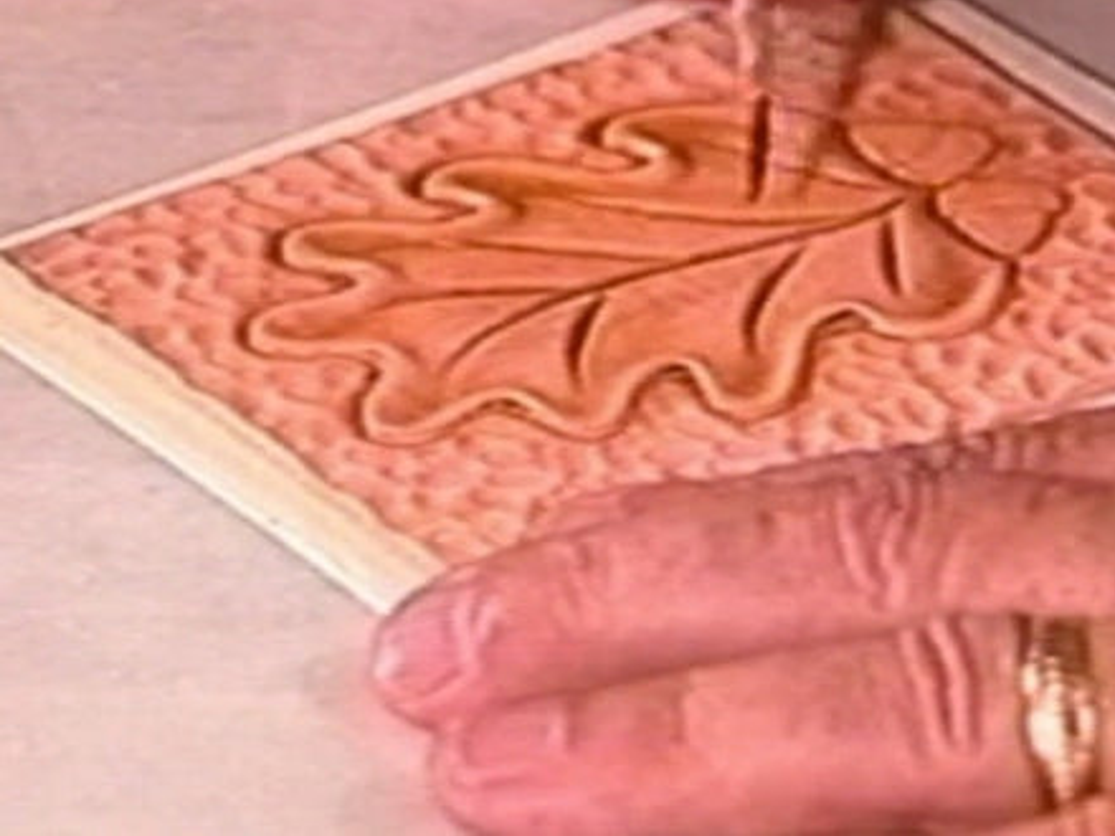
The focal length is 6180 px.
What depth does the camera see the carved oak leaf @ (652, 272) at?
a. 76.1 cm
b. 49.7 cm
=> a.
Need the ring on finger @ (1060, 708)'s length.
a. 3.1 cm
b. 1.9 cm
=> b.
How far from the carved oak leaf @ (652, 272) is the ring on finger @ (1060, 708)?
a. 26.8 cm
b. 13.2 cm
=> b.
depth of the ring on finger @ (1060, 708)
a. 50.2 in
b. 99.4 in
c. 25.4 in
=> c.
